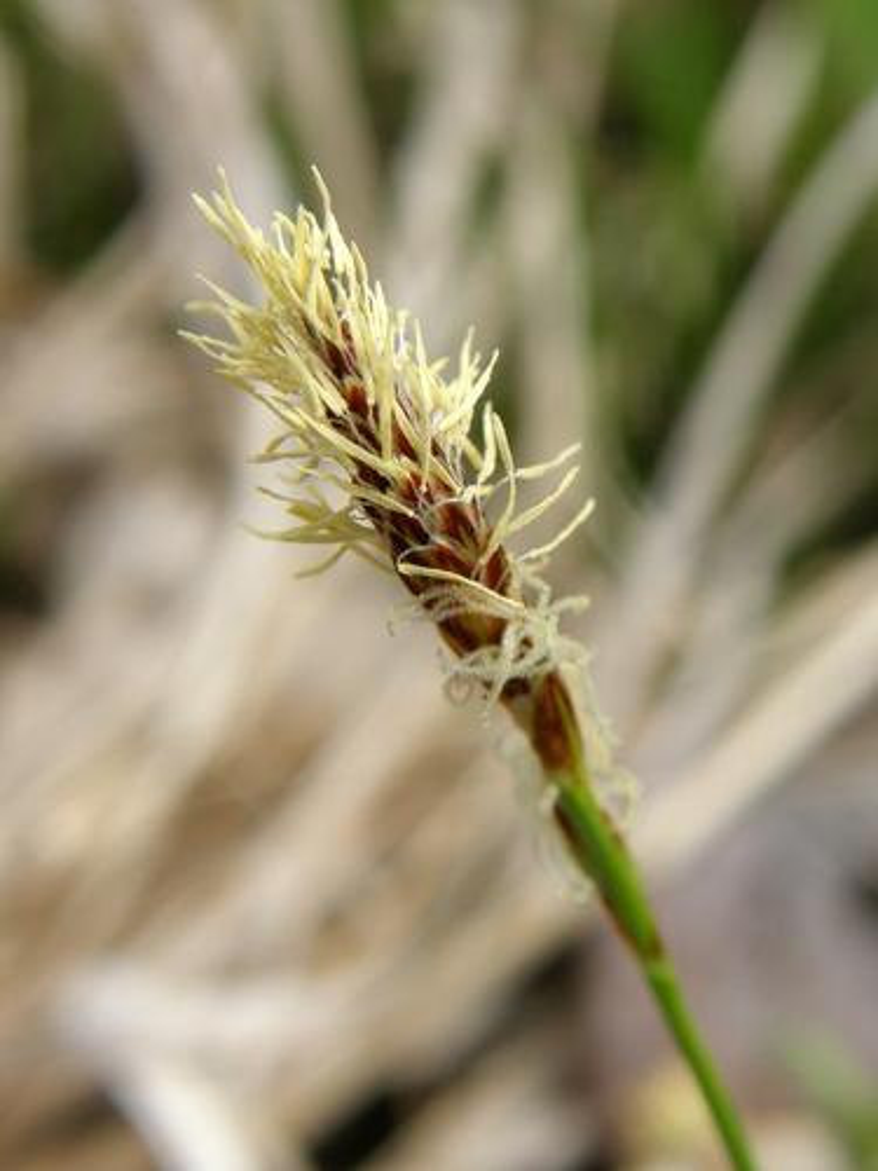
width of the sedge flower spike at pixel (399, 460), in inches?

0.3 in

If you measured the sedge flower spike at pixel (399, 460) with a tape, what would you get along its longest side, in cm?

2.0 cm

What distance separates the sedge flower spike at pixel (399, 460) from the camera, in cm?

7.6 cm

